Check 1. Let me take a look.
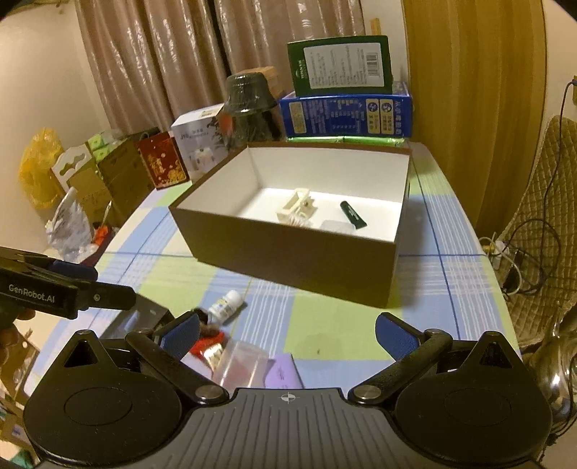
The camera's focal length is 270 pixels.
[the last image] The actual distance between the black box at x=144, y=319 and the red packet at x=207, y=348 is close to 0.113m.
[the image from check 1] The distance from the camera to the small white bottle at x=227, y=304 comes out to 0.362m.
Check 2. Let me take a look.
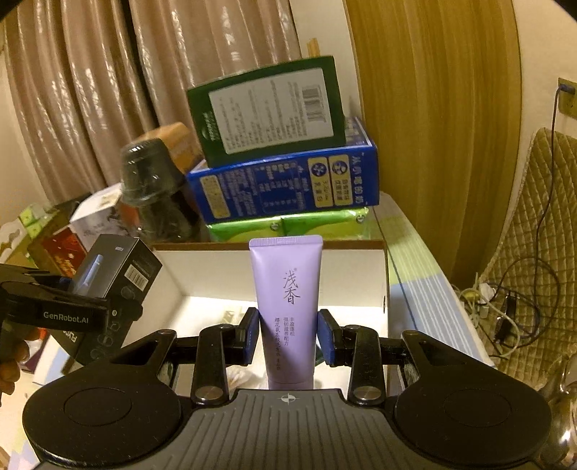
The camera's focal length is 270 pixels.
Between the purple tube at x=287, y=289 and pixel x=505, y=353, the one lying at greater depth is pixel x=505, y=353.
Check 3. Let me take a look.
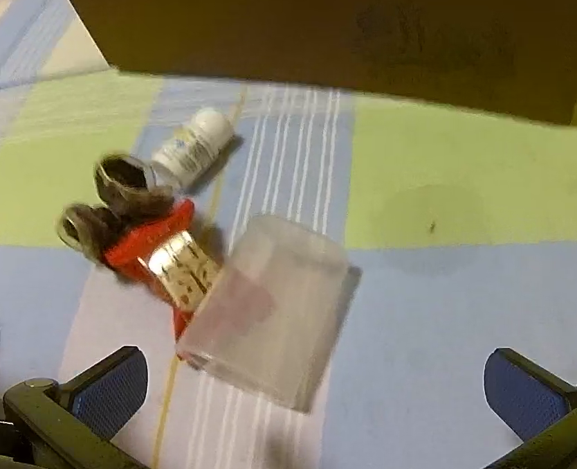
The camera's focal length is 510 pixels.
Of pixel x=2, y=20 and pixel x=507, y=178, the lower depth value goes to pixel x=507, y=178.
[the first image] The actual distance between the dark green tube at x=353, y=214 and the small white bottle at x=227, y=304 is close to 0.268m.
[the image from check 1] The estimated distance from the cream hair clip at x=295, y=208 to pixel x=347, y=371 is 0.304m.
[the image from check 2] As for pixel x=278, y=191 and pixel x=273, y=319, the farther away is pixel x=278, y=191.
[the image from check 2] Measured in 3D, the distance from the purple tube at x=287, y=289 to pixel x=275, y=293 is 0.005m.
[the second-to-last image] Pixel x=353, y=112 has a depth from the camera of 0.542m.
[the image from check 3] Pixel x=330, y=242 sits 0.254m from the camera.
